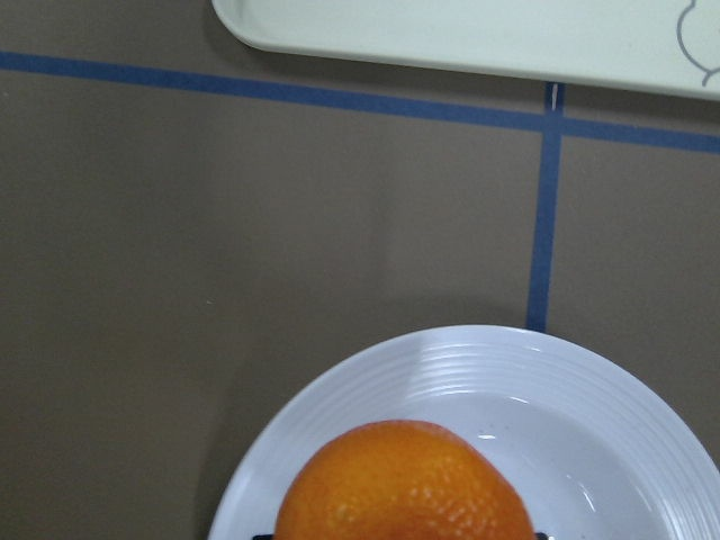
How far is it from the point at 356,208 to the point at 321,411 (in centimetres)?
10.6

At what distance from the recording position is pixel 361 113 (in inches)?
11.20

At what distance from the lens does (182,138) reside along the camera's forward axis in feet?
0.922

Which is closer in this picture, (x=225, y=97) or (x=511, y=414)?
(x=511, y=414)

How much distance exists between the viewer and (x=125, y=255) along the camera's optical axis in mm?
271

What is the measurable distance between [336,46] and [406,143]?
0.218 feet

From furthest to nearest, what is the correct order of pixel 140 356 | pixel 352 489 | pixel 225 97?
1. pixel 225 97
2. pixel 140 356
3. pixel 352 489

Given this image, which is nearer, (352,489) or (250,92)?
(352,489)

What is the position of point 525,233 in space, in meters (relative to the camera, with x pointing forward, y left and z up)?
(0.276, -0.087, 0.021)

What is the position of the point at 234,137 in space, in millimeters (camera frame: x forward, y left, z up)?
(282, 68, 73)

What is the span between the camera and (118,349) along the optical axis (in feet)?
0.866

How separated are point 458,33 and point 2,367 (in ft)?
0.973

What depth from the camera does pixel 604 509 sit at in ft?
0.792

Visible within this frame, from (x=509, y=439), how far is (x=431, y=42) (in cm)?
21.3

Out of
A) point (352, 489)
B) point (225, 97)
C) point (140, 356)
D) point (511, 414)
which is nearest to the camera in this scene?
point (352, 489)

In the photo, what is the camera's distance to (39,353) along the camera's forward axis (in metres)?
0.263

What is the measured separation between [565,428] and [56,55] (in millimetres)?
326

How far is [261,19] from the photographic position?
0.939 feet

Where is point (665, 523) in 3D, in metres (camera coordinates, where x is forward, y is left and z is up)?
(0.231, -0.135, -0.111)

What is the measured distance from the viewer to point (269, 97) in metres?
0.285

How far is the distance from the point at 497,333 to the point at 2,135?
277mm

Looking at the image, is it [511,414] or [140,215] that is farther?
[140,215]

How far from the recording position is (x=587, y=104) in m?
0.286
